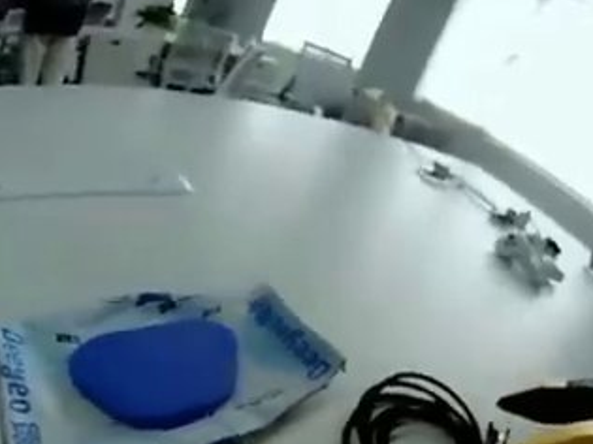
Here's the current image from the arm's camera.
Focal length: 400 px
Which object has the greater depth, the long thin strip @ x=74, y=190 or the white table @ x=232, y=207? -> The white table.
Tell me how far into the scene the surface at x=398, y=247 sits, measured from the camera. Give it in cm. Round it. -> 52 centimetres.
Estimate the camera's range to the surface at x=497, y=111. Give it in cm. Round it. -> 221 centimetres.
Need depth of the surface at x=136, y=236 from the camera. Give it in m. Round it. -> 0.35 metres.
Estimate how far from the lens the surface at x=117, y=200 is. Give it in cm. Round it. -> 40 centimetres.
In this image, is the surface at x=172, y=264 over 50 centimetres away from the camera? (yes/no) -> No.
